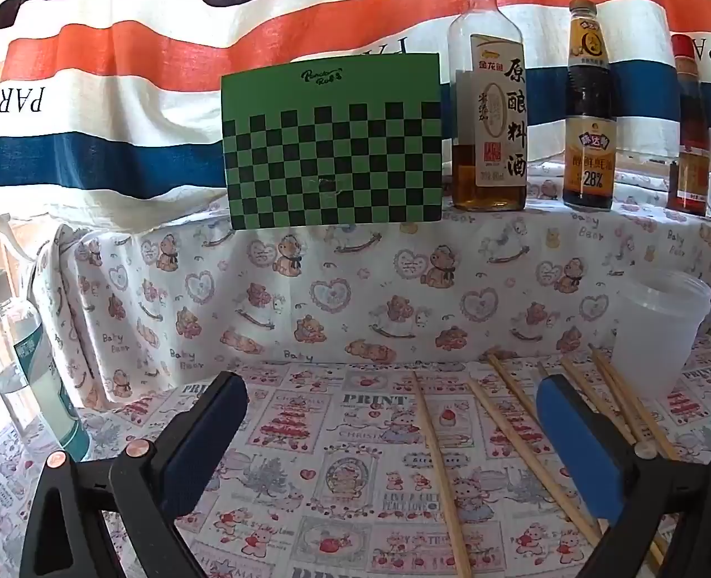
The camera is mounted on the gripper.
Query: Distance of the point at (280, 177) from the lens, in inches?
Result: 10.0
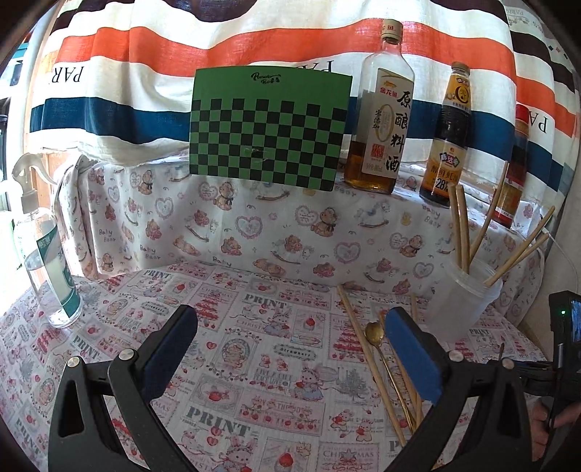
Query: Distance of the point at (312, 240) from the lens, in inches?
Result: 11.3
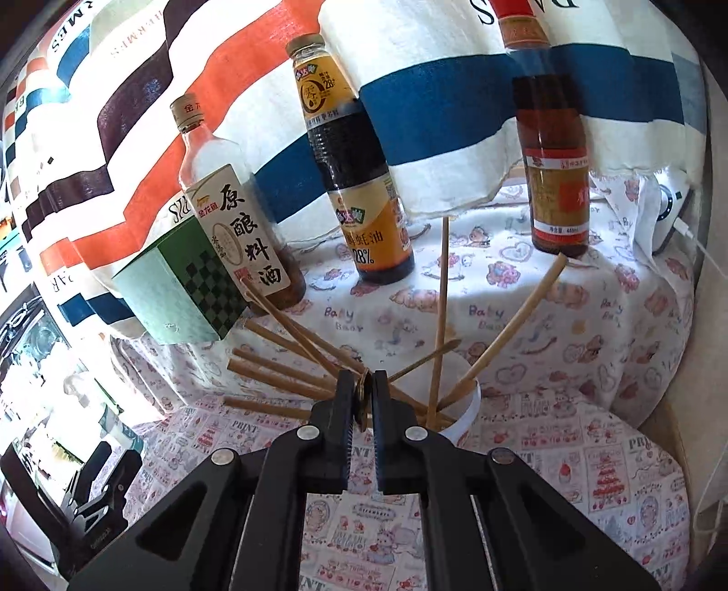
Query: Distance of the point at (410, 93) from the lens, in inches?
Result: 5.4
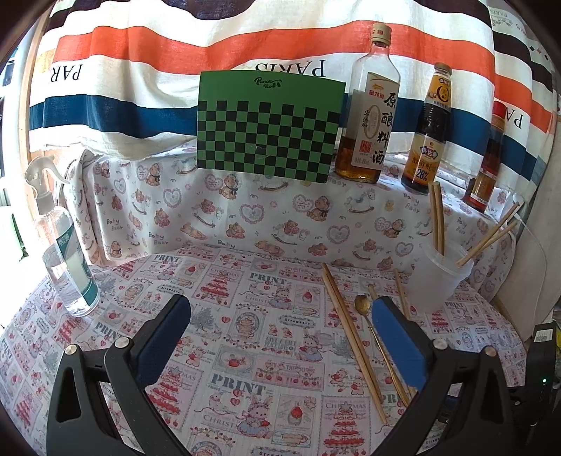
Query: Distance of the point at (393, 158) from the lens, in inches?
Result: 14.0
